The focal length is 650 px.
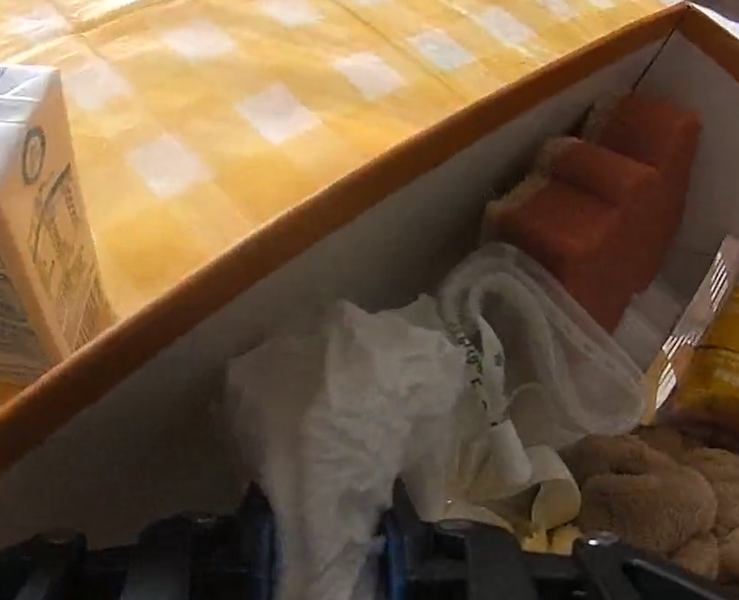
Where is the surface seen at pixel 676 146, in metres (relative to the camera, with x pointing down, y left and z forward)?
(-0.053, -0.104, 0.203)

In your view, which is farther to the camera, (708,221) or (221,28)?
(221,28)

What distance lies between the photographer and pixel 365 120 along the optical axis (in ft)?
0.899

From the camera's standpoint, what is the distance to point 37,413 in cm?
9.7

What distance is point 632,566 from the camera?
0.258ft

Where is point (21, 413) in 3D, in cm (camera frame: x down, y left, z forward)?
(1.8, 5.6, 9.4)

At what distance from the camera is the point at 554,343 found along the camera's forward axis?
0.549ft

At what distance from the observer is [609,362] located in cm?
16.8

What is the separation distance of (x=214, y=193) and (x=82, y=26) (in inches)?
4.86

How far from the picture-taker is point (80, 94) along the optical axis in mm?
248

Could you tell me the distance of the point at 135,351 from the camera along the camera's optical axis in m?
0.108

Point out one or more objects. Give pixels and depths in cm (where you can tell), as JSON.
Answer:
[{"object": "crumpled white tissue", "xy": [341, 397], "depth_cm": 11.8}, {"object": "brown plush toy", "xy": [720, 520]}, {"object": "box", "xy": [253, 265]}, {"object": "rust-coloured sponge", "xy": [614, 203], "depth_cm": 18.0}]

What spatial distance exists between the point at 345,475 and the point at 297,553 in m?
0.016

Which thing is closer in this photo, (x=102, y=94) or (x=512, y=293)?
(x=512, y=293)

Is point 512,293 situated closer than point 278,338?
No

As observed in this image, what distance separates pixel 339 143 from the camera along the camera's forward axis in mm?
263

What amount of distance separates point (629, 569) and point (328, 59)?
263 mm
